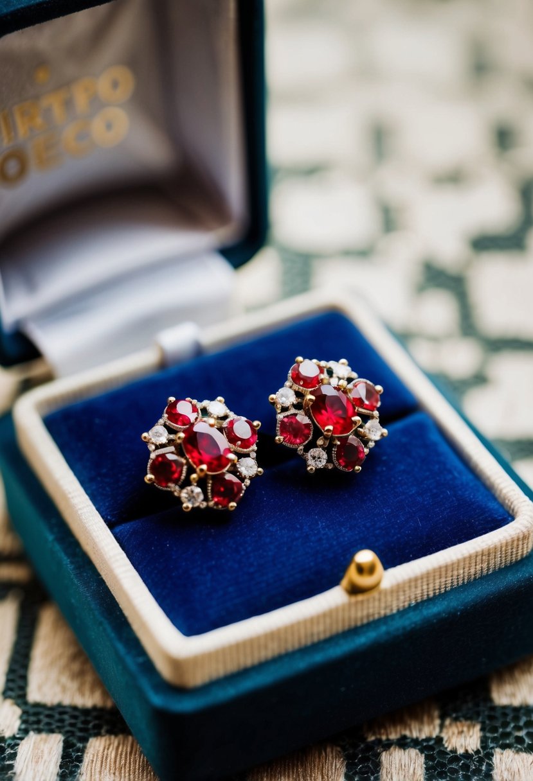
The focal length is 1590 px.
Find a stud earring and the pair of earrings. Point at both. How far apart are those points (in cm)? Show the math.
Stud earring: pixel (328, 415), depth ≈ 19.7 cm
Pair of earrings: pixel (231, 439), depth ≈ 19.6 cm
Offset in the image plane ≈ 1.2 cm
Depth offset = 19.7 − 19.6 = 0.1 cm
Distance = √(offset in the image plane² + depth offset²) = √(1.2² + 0.1²) = 1.2 cm
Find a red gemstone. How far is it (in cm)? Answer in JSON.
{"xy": [207, 447], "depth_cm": 19.3}
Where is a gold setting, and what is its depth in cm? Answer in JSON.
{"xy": [200, 474], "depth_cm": 19.3}
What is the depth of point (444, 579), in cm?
19.1
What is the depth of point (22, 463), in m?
0.210
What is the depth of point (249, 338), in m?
0.220
